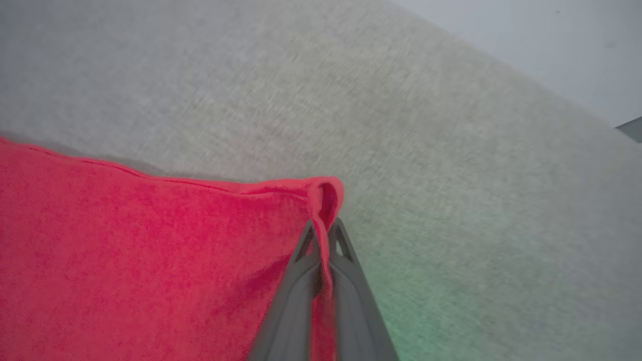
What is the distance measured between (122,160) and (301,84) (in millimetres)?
99

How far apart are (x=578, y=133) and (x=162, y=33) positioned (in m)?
0.268

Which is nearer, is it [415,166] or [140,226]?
[140,226]

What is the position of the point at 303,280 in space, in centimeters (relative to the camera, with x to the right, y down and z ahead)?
(-0.4, 2.7, 6.7)

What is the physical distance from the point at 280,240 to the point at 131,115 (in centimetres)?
10.2

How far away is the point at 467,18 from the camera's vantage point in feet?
0.903

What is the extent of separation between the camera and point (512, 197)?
0.444 feet

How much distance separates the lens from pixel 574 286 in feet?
0.416

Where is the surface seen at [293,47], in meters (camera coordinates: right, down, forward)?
(-0.015, -0.078, 0.146)

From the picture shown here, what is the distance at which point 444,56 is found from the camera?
15.7cm

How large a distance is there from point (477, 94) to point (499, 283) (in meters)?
0.111

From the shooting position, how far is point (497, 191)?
13.5 centimetres

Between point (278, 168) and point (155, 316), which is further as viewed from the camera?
point (278, 168)

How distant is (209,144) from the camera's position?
0.410 feet

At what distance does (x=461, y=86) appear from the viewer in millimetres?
152

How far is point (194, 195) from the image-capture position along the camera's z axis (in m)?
0.108

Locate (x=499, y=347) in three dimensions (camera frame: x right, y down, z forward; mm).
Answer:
(88, 82, 115)

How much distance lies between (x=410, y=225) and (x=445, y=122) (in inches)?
2.60

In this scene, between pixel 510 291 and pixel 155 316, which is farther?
pixel 510 291

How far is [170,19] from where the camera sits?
14.4 cm

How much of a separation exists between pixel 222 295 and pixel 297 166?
6.6 centimetres
